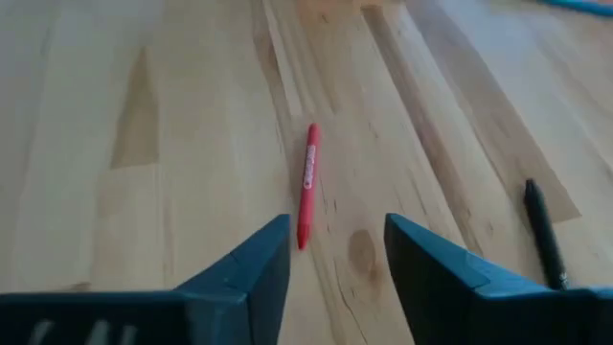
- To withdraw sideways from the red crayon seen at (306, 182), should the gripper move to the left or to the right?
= right
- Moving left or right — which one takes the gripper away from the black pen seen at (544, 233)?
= left
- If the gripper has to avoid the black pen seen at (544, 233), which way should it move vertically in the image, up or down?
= up
